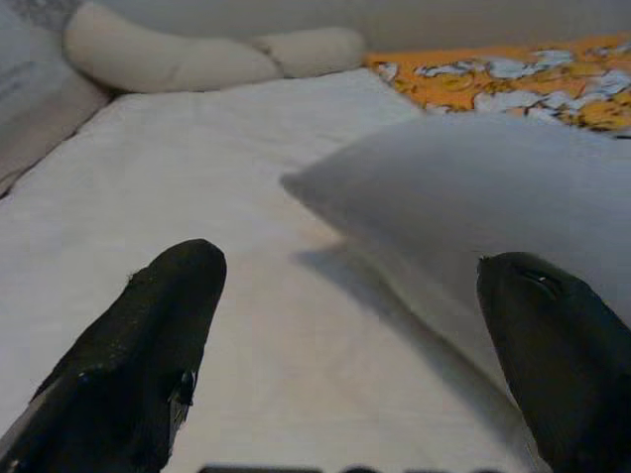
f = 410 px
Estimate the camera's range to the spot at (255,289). 375 mm
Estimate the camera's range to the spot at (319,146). 657 mm
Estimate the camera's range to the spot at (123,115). 848 mm
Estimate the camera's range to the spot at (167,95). 939 mm
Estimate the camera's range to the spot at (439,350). 305 mm
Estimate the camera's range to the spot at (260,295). 368 mm
